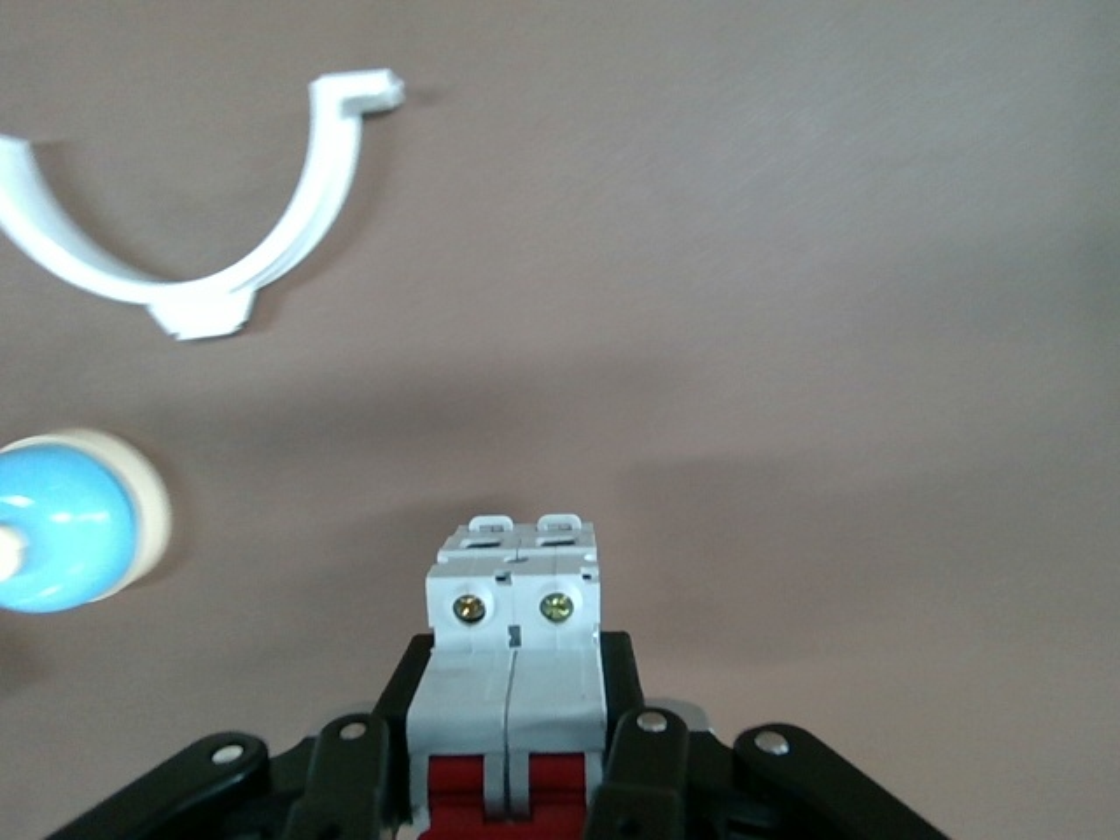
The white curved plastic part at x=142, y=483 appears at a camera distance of 238 millimetres.
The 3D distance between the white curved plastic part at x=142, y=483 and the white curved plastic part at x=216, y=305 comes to 71 millimetres.
